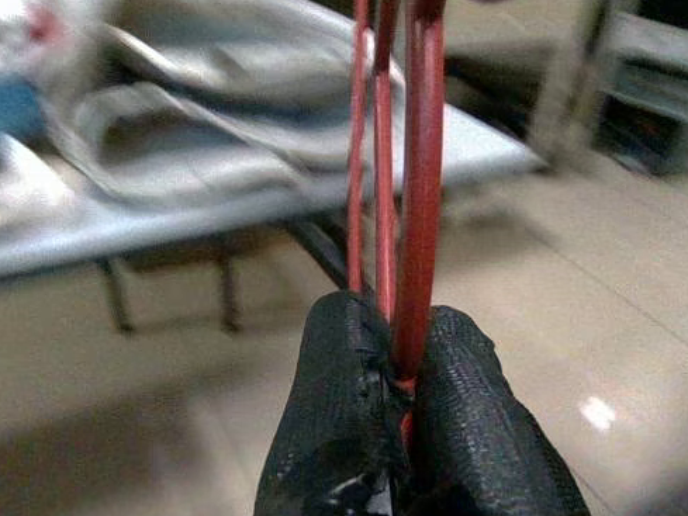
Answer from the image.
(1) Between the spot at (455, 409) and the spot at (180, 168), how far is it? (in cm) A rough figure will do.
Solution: 32
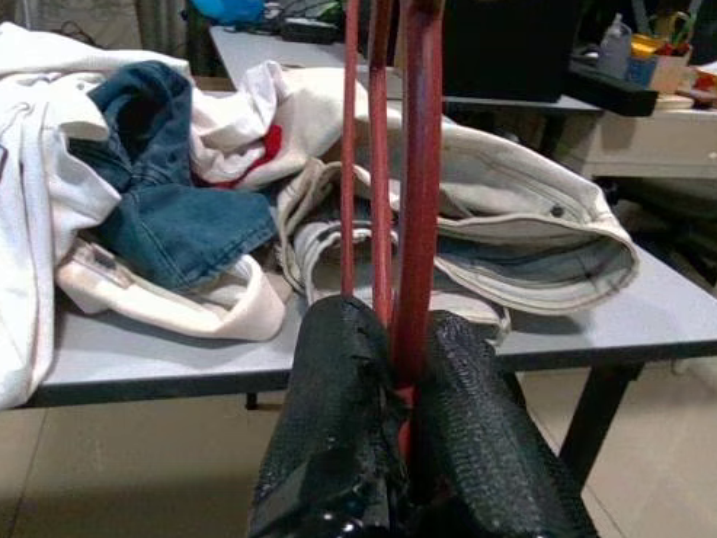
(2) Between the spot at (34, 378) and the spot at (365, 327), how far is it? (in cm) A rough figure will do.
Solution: 28
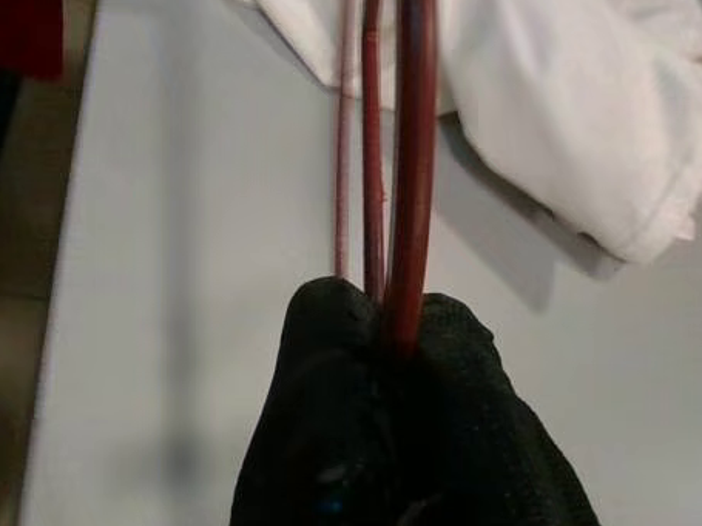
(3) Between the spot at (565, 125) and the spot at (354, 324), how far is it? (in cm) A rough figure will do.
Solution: 19
